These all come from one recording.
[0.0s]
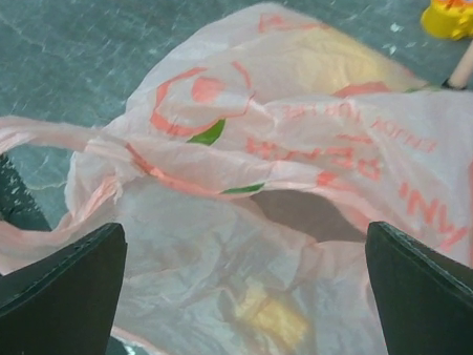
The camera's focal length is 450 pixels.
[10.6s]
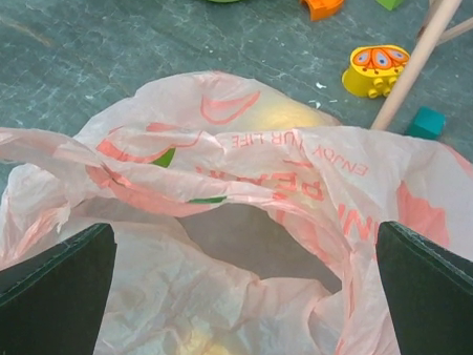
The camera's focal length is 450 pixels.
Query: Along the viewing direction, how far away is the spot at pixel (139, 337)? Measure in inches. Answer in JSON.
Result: {"estimate_in": 11.5}
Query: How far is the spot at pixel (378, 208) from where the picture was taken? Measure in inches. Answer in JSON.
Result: {"estimate_in": 9.1}
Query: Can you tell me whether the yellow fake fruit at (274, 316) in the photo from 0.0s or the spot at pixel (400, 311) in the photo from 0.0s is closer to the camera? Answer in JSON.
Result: {"estimate": "spot at pixel (400, 311) in the photo from 0.0s"}
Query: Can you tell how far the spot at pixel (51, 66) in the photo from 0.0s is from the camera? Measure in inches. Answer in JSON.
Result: {"estimate_in": 17.1}
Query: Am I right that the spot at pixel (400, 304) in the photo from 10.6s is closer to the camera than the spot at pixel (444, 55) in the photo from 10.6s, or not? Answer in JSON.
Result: {"estimate": true}
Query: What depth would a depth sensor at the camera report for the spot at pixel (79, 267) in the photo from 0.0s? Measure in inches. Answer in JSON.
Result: {"estimate_in": 4.3}
